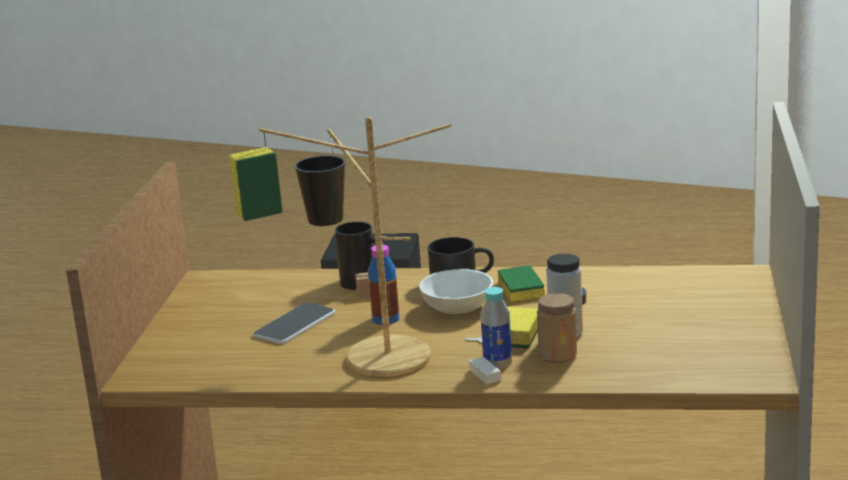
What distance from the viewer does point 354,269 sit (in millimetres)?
2786

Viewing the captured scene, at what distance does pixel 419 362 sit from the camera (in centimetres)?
246.1

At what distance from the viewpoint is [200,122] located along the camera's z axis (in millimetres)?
6810

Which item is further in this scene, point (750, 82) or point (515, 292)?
point (750, 82)

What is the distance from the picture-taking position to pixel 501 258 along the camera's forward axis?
17.255 feet

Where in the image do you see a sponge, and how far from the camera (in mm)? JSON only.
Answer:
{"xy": [255, 183], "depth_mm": 2250}

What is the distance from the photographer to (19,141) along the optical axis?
705.9 cm

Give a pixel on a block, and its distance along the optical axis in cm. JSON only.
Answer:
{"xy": [485, 370], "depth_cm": 240.1}

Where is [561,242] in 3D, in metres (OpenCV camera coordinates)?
(0.510, 0.009, 5.365)

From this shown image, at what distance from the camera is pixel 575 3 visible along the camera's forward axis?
579.1cm

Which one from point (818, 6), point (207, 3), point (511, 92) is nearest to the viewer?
point (818, 6)

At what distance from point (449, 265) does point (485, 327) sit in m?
0.334

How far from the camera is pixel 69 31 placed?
22.806ft

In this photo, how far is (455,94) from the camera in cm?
617.3

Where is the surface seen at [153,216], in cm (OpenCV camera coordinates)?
(-51.4, -4.5, 274.7)

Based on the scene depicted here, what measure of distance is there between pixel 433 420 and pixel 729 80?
7.208ft

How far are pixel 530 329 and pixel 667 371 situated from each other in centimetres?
25.5

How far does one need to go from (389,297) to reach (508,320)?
286 millimetres
